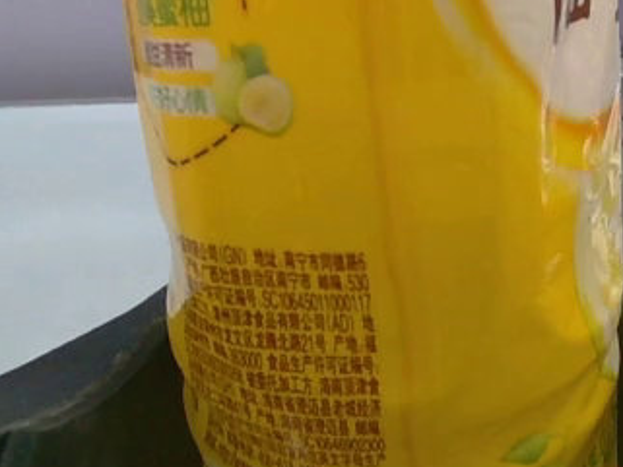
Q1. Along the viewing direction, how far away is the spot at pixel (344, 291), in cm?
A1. Around 8 cm.

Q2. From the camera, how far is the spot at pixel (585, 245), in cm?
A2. 8 cm from the camera.

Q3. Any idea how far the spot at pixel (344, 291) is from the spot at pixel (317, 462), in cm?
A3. Looks like 2 cm.

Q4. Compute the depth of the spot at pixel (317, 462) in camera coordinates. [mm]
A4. About 85 mm.

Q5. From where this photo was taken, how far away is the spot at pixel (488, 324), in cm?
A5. Depth: 8 cm.

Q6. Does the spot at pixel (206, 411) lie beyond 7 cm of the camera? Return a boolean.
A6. True

